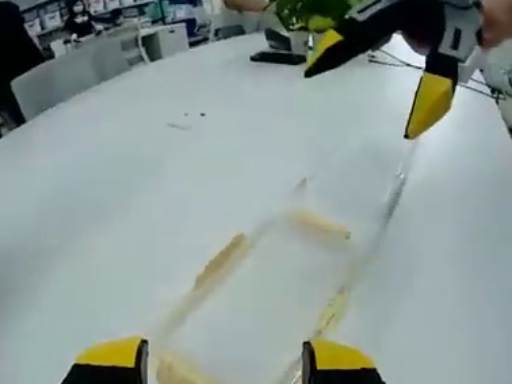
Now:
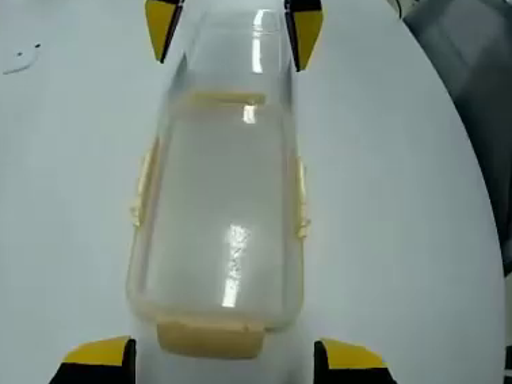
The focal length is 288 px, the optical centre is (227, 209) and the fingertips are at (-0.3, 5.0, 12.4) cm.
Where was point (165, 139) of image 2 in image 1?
[254, 237]
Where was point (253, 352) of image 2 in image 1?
out of view
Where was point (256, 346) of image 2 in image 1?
out of view
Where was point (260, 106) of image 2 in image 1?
[343, 240]
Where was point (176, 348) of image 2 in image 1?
[163, 382]
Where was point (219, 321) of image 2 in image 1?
[202, 382]
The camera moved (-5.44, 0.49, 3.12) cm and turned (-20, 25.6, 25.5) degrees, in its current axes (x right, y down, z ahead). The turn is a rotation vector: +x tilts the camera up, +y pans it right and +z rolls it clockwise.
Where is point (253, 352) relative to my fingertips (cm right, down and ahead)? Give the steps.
In image 1: out of view, so can't triangulate
Depth: about 15.4 cm
Right of the camera: about 1.6 cm
Down from the camera: about 8.4 cm
From the fingertips = (right, down, depth) - fingertips = (1.6, 8.4, 15.4) - (-0.3, 5.0, 12.4) = (1.9, 3.4, 3.0) cm
Between the fingers? no
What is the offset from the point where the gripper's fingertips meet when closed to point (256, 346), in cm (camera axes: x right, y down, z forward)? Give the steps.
In image 1: out of view, so can't triangulate
Depth: about 15.2 cm
Right of the camera: about 1.7 cm
Down from the camera: about 7.9 cm
From the fingertips = (right, down, depth) - fingertips = (1.7, 7.9, 15.2) - (-0.3, 5.0, 12.4) = (2.0, 2.9, 2.8) cm
Between the fingers? no
